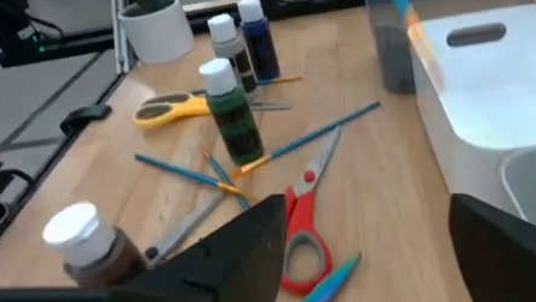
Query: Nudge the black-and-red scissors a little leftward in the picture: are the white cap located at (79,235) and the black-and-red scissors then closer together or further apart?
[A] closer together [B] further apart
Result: [A]
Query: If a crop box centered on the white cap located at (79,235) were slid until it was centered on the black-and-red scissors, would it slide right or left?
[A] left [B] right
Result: [B]
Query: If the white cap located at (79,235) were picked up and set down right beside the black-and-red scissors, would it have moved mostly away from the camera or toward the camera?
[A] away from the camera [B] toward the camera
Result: [A]
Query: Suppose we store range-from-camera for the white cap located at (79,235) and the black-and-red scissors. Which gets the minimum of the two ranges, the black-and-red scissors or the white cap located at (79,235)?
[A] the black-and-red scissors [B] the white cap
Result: [B]
